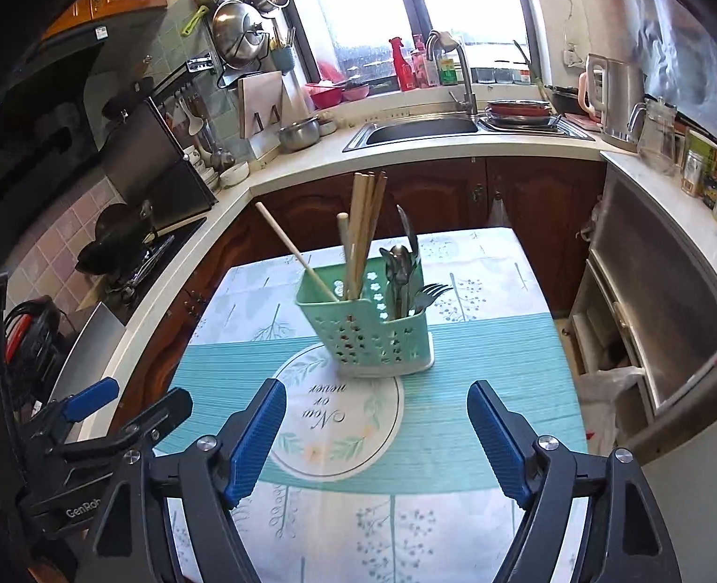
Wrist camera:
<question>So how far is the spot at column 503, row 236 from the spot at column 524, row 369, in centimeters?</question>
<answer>28.6 cm</answer>
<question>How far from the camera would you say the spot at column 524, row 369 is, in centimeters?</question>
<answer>30.4 cm</answer>
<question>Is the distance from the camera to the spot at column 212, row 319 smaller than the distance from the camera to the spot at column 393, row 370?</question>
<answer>No</answer>
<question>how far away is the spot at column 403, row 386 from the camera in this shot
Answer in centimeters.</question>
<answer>33.6 cm</answer>
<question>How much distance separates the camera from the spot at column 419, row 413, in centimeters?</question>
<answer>30.5 cm</answer>
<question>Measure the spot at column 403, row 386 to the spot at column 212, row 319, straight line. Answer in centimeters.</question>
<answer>41.1 cm</answer>
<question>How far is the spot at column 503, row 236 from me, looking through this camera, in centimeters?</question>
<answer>49.6 cm</answer>
